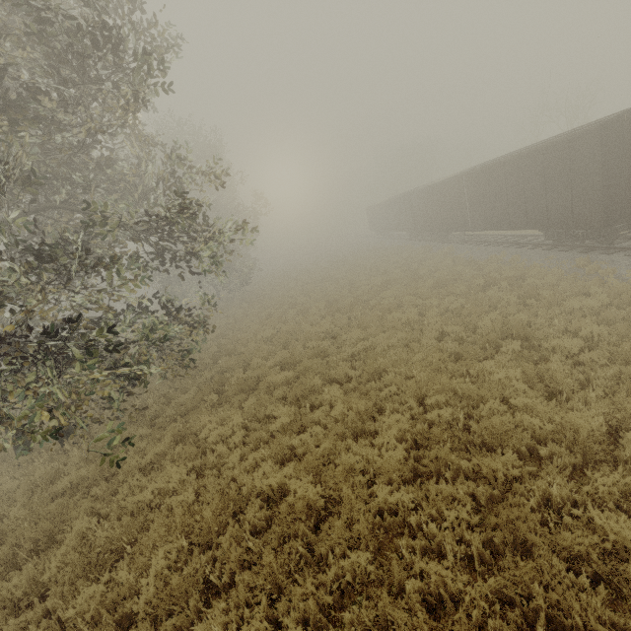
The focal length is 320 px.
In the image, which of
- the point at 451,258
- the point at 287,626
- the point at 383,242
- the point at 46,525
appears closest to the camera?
the point at 287,626

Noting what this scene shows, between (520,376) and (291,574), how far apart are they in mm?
5923

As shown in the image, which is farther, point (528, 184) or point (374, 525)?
point (528, 184)

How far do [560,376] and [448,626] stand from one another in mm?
5277

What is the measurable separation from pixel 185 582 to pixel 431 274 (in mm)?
17898

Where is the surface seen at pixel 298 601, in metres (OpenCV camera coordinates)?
(-0.22, 3.65, 4.02)

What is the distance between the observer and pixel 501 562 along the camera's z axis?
4.06m

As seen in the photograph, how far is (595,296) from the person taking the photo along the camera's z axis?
32.9 ft

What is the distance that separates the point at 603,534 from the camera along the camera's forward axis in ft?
12.5

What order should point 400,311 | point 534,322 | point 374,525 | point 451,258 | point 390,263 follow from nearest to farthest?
point 374,525, point 534,322, point 400,311, point 451,258, point 390,263

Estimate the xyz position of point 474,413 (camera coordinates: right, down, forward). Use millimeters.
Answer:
(3334, 2054, 6605)

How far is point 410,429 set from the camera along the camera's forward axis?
6.55 m

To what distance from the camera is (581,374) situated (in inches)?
263

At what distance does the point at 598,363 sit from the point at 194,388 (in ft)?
39.4

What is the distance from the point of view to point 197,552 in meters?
5.34

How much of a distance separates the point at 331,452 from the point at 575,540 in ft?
13.1

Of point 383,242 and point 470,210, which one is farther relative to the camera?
point 383,242

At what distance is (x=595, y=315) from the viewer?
945 centimetres

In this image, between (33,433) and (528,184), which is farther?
(528,184)

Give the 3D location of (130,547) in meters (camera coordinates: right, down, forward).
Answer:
(-3.43, 4.31, 5.86)

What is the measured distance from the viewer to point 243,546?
210 inches

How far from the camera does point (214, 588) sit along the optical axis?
4.86m

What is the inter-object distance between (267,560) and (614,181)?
15.9 m
